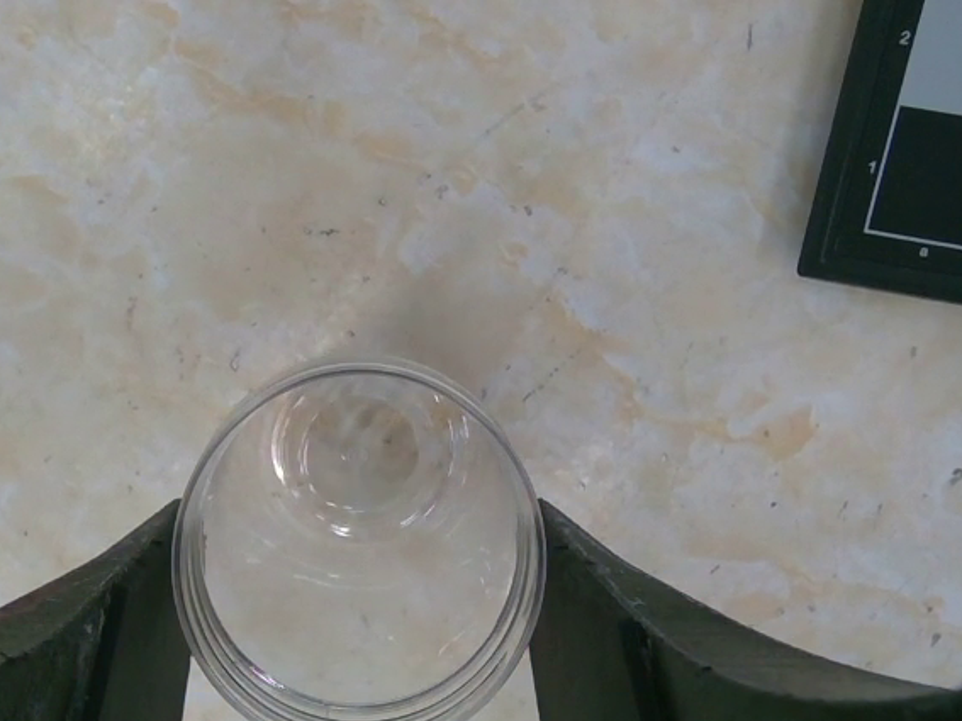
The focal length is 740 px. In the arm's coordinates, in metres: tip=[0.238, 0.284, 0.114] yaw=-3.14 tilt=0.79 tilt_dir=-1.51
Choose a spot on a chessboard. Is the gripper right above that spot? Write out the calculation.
Chessboard: pixel (957, 216)
Spot straight below the gripper: (386, 448)
Gap right in the image ≈ 0.165 m
Gap up in the image ≈ 0.073 m
Image right, in the arm's axes = (cos(yaw), sin(yaw)) = (cos(-3.14), sin(-3.14)) = (-1.000, -0.002)
Image up, in the arm's axes = (-sin(yaw), cos(yaw)) = (0.002, -1.000)
Move = gap right × image right + gap up × image up = 0.165 × (-1.000, -0.002) + 0.073 × (0.002, -1.000) = (-0.165, -0.073) m
New position = tip + move = (0.238, 0.284) + (-0.165, -0.073) = (0.073, 0.211) m
Distance to move = √((-0.165)² + (-0.073)²) = 0.180 m
Lined up (within 0.02 m)? 0.180 ≥ 0.02, so no
